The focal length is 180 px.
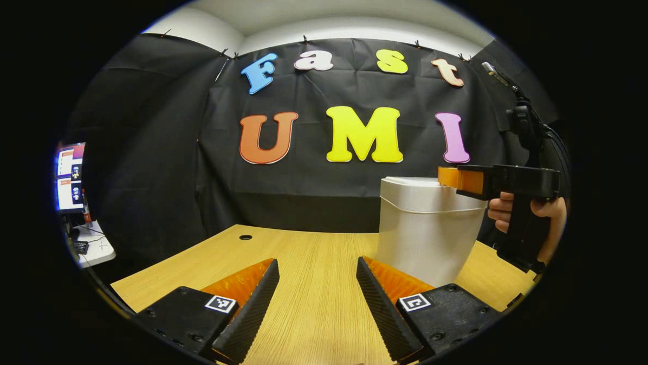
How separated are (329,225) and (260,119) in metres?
0.64

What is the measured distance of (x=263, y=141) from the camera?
0.73 metres

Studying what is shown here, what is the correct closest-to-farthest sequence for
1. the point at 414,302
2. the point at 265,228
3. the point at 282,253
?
the point at 414,302 < the point at 282,253 < the point at 265,228

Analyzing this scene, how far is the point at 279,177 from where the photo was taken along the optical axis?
729mm

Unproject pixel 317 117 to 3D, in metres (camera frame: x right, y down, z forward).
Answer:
(-0.030, -0.337, 0.747)

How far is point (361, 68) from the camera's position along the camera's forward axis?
751mm

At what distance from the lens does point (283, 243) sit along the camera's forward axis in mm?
559

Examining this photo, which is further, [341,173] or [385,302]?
[341,173]

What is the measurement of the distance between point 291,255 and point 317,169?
411 mm

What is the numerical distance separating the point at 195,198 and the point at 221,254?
46.2 cm

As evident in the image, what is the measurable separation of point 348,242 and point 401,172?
41.6cm

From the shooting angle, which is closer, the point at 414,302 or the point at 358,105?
the point at 414,302

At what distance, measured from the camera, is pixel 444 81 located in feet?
2.16

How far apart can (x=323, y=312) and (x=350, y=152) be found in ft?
2.17

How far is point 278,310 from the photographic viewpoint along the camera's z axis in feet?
0.76

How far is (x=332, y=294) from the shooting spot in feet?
0.97

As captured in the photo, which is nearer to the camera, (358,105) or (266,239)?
(266,239)

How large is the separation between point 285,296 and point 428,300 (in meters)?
0.32

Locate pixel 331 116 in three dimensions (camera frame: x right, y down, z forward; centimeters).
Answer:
(3.4, -34.3, 73.9)

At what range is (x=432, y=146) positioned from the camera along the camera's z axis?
698mm

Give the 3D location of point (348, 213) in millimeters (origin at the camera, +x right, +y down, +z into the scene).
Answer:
(103, 148, 718)

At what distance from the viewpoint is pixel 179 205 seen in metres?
0.61

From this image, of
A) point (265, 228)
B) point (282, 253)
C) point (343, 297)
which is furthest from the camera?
point (265, 228)
